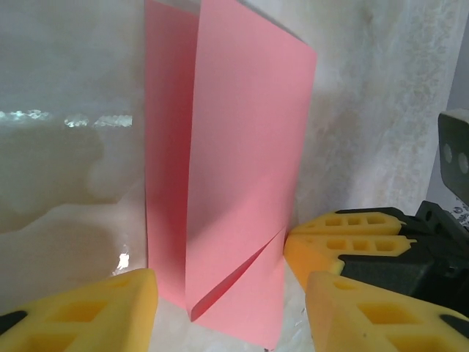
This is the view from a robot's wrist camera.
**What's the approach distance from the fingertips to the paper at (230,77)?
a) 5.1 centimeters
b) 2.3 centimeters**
a

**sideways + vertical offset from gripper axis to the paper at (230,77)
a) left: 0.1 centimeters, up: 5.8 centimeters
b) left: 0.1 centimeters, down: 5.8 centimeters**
a

